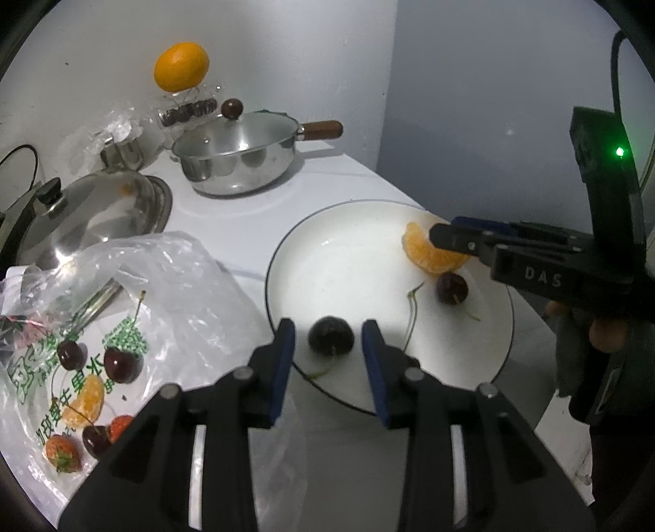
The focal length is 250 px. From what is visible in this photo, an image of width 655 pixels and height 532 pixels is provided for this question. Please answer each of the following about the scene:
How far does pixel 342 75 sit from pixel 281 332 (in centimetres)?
68.0

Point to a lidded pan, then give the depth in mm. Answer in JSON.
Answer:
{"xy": [238, 164], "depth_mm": 242}

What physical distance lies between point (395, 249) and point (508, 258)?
12.5 cm

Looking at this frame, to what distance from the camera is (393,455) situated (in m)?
0.115

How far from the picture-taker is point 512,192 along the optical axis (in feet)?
0.981

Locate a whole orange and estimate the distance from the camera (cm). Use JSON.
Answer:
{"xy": [181, 72], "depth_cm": 24.3}

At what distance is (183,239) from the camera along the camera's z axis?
15.6cm

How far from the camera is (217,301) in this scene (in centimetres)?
13.0

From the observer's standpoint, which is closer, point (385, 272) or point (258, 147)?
point (385, 272)

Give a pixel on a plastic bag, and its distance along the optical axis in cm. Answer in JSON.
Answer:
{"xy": [135, 311], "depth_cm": 16.7}

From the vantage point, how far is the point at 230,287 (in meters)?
0.142

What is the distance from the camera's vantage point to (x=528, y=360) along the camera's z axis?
15.3 centimetres

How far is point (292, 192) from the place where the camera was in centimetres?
29.3

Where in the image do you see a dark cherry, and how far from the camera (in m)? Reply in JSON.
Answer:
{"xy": [330, 339], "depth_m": 0.138}

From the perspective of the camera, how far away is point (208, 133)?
26.2 cm

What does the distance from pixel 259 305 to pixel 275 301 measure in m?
0.036

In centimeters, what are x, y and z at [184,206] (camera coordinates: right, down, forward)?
(-17.5, -7.2, 26.9)

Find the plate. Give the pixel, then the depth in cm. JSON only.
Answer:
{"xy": [347, 245], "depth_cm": 21.7}

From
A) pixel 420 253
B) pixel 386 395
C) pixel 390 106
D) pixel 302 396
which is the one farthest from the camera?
pixel 390 106

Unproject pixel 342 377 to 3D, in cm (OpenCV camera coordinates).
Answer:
(0.9, 6.7, 13.7)

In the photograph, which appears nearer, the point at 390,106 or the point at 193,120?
the point at 193,120

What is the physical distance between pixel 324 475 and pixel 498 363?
0.416 feet
